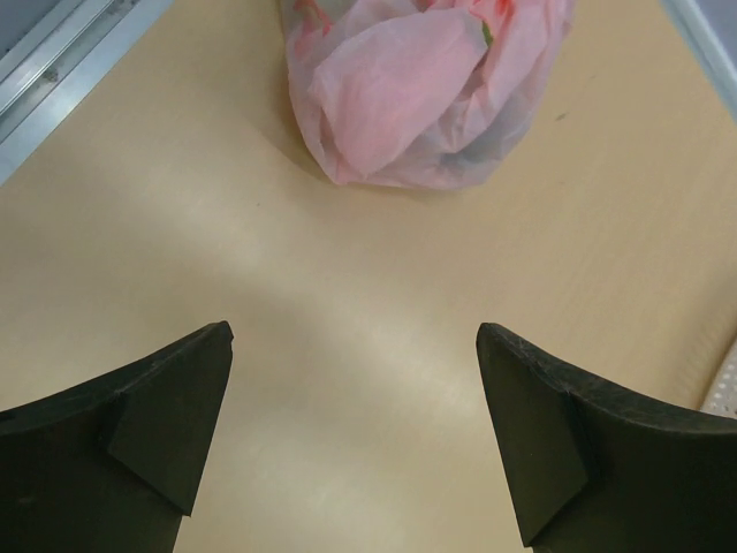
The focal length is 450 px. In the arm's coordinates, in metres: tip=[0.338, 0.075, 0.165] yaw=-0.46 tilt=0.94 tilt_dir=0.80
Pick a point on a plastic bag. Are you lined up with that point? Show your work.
Plastic bag: at (420, 97)
Going straight down, the gripper lands at: (266, 300)
Gap right in the picture ≈ 0.055 m
Gap up in the picture ≈ 0.100 m
Picture right, in the arm's axes = (cos(yaw), sin(yaw)) = (cos(-0.46), sin(-0.46)) = (0.896, -0.444)
Picture up, in the arm's axes = (-sin(yaw), cos(yaw)) = (0.444, 0.896)
Move = gap right × picture right + gap up × picture up = 0.055 × (0.896, -0.444) + 0.100 × (0.444, 0.896) = (0.094, 0.065) m
Target = tip + move = (0.338, 0.075) + (0.094, 0.065) = (0.432, 0.140) m
Distance to move = √(0.094² + 0.065²) = 0.114 m
Lined up (within 0.02 m)? 0.114 ≥ 0.02, so no
